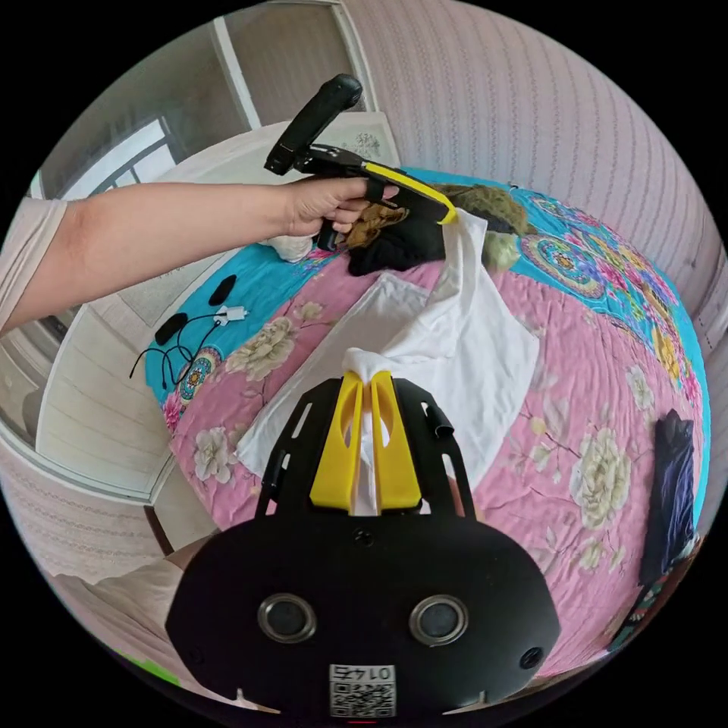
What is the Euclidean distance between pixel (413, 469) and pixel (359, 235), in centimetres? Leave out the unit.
61.8

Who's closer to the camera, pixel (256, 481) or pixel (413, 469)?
pixel (413, 469)

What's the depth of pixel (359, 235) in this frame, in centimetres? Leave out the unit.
52.1

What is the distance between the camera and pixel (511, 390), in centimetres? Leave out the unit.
29.0

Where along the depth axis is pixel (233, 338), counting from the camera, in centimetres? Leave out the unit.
47.4

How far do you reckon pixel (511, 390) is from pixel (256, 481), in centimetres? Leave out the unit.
43.6

